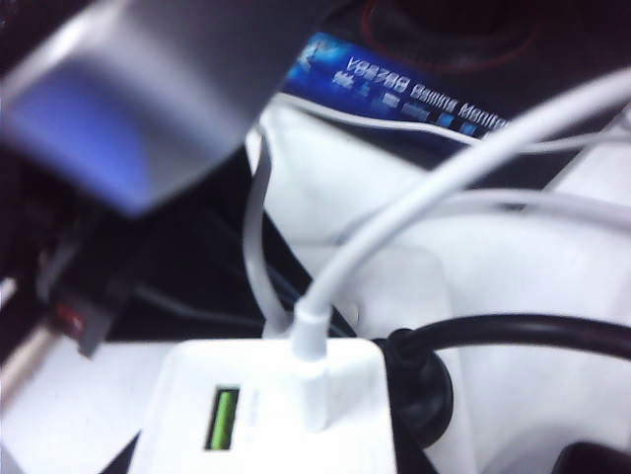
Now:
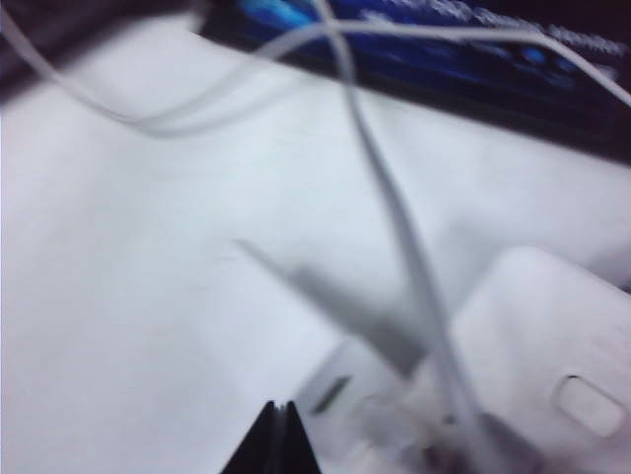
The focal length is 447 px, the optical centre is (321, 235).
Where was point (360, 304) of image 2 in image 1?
hidden
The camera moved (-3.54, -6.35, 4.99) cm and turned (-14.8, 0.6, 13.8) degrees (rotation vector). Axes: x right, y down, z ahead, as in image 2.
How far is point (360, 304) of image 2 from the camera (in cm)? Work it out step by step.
Match in image 1: hidden, so can't triangulate
Depth ≈ 18.5 cm
